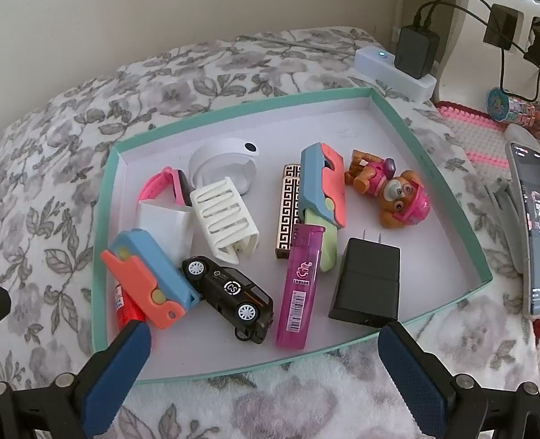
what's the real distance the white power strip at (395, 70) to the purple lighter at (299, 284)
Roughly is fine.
About 31 cm apart.
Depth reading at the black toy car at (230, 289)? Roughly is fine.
About 16 cm from the camera.
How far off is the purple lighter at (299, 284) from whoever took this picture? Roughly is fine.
17 cm, roughly.
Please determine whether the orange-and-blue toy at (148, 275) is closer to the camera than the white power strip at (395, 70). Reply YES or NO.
YES
